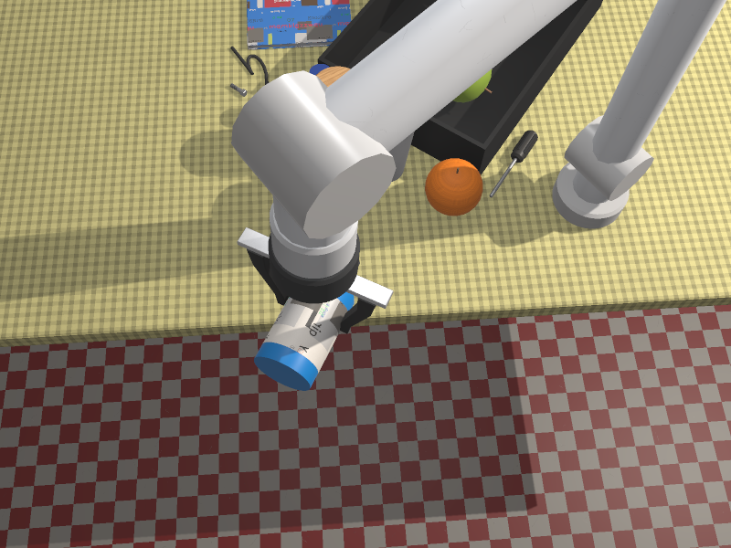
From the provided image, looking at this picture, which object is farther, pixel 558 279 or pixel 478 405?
pixel 478 405

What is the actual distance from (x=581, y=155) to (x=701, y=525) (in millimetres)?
998

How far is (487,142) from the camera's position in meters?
1.00

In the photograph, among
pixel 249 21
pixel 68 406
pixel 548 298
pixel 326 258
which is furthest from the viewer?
pixel 68 406

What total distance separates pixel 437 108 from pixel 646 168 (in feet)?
1.82

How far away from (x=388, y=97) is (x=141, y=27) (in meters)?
0.82

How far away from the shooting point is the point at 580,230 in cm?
103.5

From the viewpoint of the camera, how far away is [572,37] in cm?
112.8

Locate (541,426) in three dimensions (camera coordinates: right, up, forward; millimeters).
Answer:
(373, -325, 1664)

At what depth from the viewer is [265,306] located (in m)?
0.98

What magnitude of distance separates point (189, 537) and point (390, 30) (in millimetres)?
1042

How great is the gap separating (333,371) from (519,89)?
80.6 centimetres

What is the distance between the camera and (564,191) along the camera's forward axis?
3.344ft

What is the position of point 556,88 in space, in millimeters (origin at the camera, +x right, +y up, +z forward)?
(276, 269, 1135)

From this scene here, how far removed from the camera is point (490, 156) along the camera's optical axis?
105.5 cm

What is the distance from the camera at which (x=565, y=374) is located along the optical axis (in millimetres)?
1714

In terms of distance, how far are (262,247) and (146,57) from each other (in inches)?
25.10

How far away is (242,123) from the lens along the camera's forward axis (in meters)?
0.48

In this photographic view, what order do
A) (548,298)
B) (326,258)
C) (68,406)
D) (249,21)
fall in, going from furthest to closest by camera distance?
(68,406)
(249,21)
(548,298)
(326,258)

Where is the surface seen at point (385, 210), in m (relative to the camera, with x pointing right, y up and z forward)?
(0.026, 0.084, 1.043)

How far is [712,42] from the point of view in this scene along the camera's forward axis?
1176 millimetres

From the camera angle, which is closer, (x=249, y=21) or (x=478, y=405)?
(x=249, y=21)
